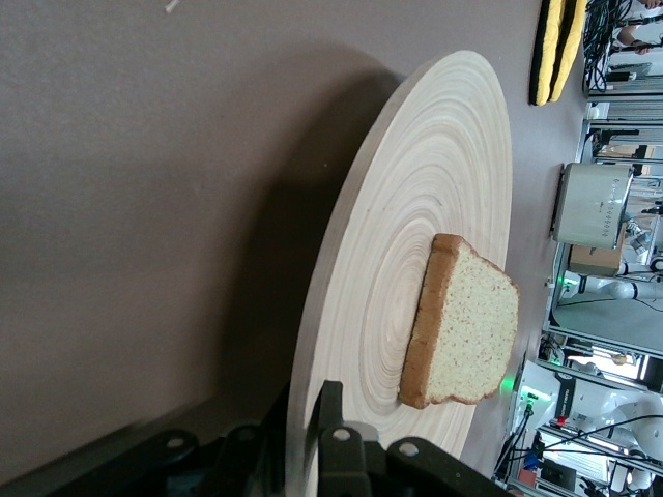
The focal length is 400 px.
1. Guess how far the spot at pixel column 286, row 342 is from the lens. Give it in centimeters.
Roughly 17.3 centimeters.
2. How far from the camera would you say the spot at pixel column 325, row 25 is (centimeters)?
The spot at pixel column 325, row 25 sits about 16.0 centimeters away.
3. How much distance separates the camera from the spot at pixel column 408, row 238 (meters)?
The depth is 0.222 meters.
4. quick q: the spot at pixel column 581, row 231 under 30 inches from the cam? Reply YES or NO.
NO
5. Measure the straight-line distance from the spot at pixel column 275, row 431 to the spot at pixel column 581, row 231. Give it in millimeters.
The distance is about 1318 millimeters.
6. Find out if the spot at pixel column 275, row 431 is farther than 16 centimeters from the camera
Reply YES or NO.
NO
